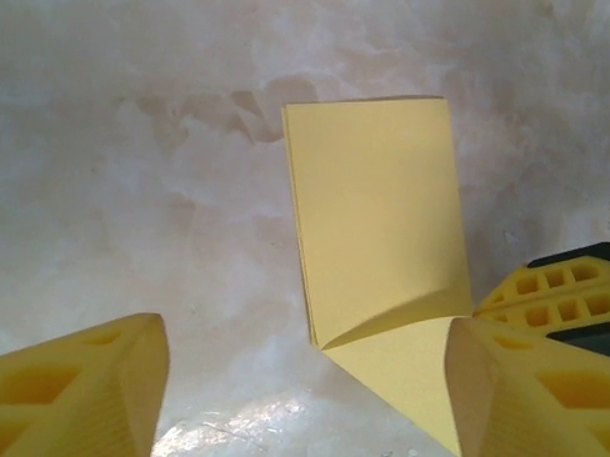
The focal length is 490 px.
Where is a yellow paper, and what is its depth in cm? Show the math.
Location: (370, 162)
Edge pixels: (364, 101), (401, 411)
Apparent size = √((401 − 364)² + (411 − 101)²) = 312 px
Actual size ≈ 14.2 cm
Distance from the camera = focal length × actual size / apparent size = 490 × 14.2 / 312 = 22.3 cm
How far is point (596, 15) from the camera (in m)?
0.353
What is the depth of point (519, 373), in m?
0.069
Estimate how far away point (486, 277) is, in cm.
26.3
